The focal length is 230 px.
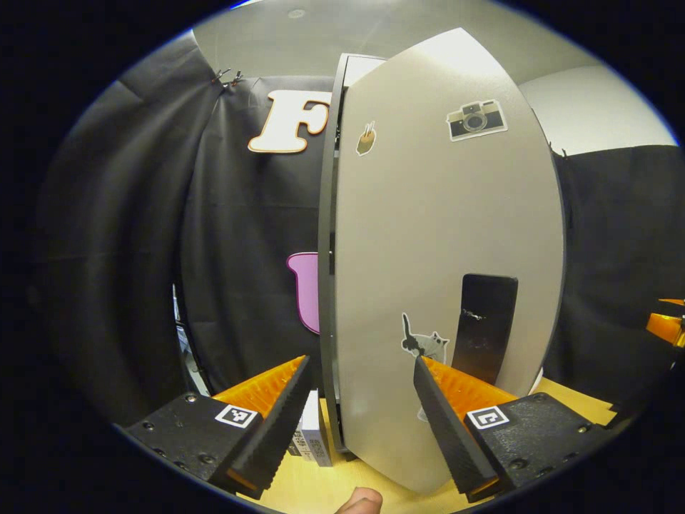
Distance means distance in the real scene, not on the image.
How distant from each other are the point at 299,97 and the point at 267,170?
0.323 metres

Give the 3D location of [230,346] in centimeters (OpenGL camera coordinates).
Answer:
(-34.8, -30.4, -58.9)

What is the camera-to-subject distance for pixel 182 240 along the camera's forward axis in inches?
20.54

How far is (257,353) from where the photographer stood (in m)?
0.621

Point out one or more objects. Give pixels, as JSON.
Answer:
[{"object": "desk", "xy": [310, 489]}]

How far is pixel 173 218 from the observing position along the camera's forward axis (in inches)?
18.64

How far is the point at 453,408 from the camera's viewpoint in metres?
0.067

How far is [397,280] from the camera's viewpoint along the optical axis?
0.193 meters

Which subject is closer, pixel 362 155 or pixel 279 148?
pixel 362 155

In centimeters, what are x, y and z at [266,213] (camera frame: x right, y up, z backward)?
(-21.5, 13.7, -60.8)

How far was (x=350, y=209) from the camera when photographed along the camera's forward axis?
256 millimetres

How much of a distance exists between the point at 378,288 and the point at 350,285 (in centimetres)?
4.8

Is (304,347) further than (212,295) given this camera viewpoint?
Yes

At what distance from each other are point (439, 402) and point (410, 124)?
23.5cm

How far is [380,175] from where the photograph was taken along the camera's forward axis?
210 millimetres

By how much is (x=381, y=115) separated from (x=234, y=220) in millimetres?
522

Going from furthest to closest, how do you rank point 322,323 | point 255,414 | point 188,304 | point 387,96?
1. point 188,304
2. point 322,323
3. point 387,96
4. point 255,414

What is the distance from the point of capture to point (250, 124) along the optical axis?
56.7cm
